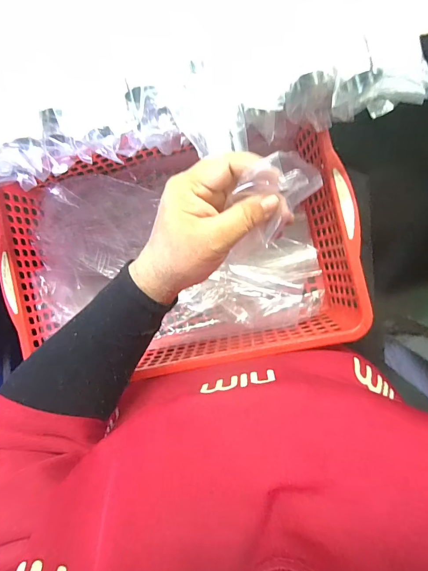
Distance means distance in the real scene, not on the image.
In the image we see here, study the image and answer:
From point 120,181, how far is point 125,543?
1.199 ft

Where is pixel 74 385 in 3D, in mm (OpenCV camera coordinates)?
(-111, 78, 269)

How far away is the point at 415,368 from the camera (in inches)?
23.57

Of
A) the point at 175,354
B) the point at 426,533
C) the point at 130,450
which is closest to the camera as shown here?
the point at 426,533

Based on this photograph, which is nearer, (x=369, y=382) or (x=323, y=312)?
(x=369, y=382)

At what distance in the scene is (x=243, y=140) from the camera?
256 millimetres

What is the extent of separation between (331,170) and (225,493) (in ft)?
0.932

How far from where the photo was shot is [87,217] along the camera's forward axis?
424mm

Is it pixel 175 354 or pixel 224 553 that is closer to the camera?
pixel 224 553

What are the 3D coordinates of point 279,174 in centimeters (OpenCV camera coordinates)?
(4.4, -7.6, 22.5)

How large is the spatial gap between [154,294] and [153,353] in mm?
180

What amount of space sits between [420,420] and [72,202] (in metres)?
0.408

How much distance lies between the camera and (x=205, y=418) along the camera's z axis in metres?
0.250

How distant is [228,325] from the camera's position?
0.430 metres

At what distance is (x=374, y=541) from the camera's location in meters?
0.176

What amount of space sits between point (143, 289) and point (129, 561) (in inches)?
6.16

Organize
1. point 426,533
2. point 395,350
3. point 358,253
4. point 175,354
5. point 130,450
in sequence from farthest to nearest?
point 395,350 > point 175,354 > point 358,253 > point 130,450 > point 426,533

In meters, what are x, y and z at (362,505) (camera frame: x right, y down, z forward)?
(0.076, 0.112, 0.189)

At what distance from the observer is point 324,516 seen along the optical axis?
0.191 meters

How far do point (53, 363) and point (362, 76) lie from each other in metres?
0.321

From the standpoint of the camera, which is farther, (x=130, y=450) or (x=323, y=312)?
(x=323, y=312)

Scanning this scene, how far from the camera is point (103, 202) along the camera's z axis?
42.6 cm

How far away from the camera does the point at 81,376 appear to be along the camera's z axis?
27.2 cm
